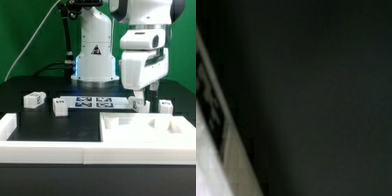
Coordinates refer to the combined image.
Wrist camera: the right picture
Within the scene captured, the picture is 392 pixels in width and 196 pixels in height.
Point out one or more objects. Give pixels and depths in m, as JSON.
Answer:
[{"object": "tag", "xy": [209, 92], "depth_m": 0.113}]

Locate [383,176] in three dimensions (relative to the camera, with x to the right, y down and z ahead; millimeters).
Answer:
(41, 21, 143)

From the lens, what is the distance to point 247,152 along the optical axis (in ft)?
0.43

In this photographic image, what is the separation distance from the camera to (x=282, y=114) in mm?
130

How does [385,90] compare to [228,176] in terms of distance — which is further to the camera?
[385,90]

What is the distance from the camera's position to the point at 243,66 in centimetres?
12.3

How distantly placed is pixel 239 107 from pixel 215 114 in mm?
17

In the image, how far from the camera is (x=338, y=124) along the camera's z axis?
0.13 meters

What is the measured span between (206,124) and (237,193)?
0.02 metres

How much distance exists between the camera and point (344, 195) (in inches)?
5.58

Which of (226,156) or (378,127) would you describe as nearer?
(226,156)

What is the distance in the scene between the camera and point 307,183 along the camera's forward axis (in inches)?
5.43

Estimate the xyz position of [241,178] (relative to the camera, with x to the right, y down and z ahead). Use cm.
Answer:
(-2.1, 1.8, 11.7)

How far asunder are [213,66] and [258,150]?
0.096 feet

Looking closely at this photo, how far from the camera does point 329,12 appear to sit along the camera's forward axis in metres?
0.12

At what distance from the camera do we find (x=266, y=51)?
124 mm

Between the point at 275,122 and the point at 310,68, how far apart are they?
0.067ft
